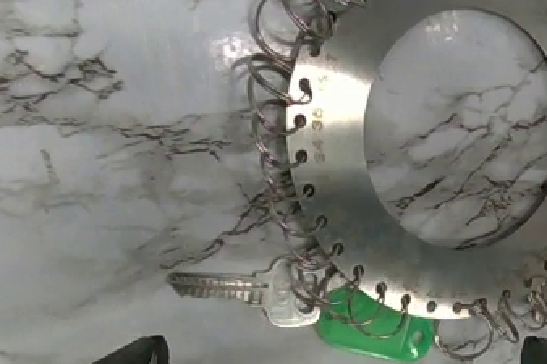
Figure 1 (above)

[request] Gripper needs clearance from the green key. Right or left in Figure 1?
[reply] left
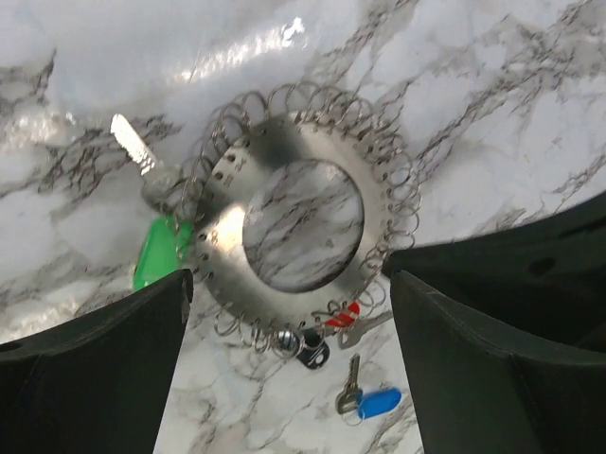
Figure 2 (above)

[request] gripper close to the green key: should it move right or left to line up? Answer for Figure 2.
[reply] left
